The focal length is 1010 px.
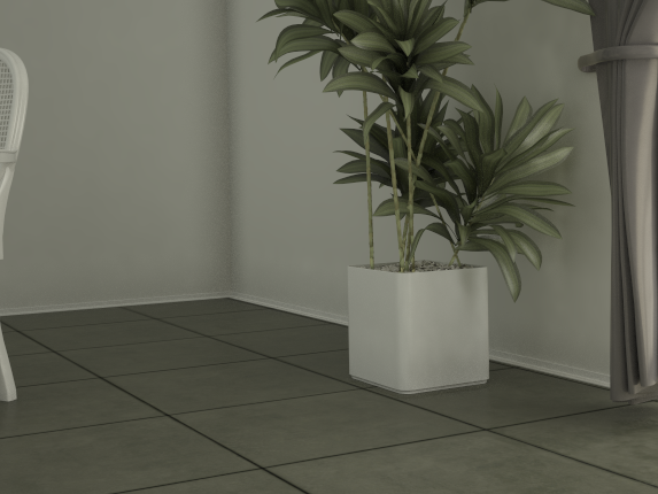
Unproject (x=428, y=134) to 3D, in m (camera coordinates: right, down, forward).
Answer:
(0.32, -0.35, 3.19)

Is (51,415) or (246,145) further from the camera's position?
(246,145)

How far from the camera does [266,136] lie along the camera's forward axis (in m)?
4.98

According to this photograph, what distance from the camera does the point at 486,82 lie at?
3.47m

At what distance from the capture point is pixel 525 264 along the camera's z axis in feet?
11.0

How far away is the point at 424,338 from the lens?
117 inches

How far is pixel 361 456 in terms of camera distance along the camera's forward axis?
233cm

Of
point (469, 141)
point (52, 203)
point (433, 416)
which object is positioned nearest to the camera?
point (433, 416)

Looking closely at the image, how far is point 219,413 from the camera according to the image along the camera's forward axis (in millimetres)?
2778

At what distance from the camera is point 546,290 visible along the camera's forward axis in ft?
10.7

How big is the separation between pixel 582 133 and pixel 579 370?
73 centimetres

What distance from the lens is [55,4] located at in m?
4.89

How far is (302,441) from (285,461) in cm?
17

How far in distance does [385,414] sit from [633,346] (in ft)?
2.19

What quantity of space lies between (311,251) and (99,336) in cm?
104

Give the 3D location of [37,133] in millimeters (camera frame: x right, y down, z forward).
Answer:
(-1418, -550, 4886)

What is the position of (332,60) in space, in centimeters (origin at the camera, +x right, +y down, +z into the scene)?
(1, -65, 353)

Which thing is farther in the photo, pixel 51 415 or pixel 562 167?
pixel 562 167

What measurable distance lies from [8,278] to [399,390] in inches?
102

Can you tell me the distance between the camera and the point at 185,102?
5.25 metres

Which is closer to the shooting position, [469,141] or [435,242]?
[469,141]

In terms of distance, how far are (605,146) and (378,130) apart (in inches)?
33.8

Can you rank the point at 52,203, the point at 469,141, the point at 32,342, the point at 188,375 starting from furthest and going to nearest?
the point at 52,203
the point at 32,342
the point at 188,375
the point at 469,141
